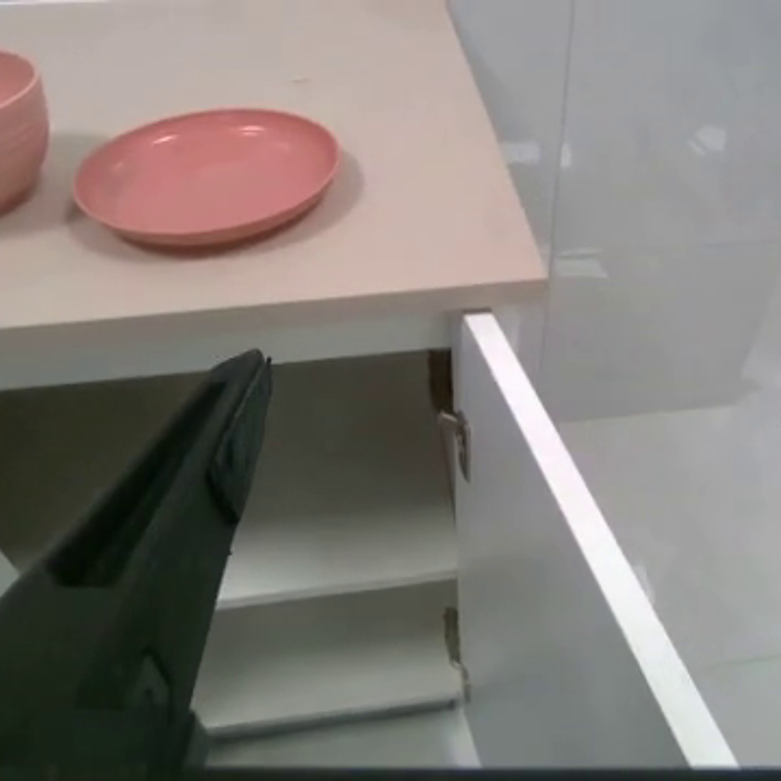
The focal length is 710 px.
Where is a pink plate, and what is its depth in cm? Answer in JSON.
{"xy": [213, 174], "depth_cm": 48.4}
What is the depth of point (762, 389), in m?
1.370
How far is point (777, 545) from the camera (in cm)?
112.8
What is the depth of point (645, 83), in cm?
91.8
